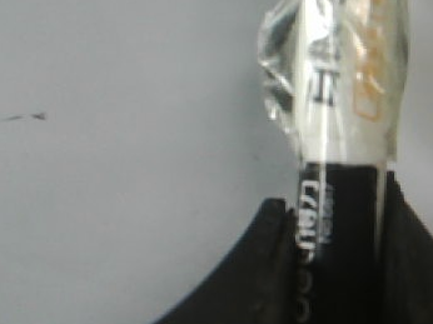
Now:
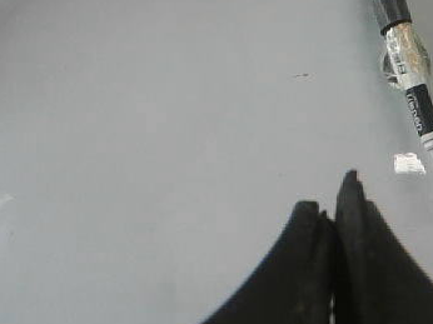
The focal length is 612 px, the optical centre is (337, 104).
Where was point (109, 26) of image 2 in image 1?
out of view
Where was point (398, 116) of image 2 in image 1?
hidden
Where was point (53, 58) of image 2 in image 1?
out of view
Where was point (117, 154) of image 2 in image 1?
out of view
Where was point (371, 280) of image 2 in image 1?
on the gripper
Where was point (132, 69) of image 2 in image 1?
out of view
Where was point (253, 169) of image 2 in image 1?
out of view
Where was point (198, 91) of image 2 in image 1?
out of view
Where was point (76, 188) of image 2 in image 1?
out of view
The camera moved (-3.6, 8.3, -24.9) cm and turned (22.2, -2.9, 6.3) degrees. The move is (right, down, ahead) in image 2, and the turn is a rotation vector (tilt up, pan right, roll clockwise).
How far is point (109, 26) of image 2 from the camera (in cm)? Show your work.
Match in image 1: out of view, so can't triangulate
Depth by eye ~ 39.0 cm
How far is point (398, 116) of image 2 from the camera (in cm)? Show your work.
Match in image 1: hidden, so can't triangulate
Depth by eye ~ 37.4 cm
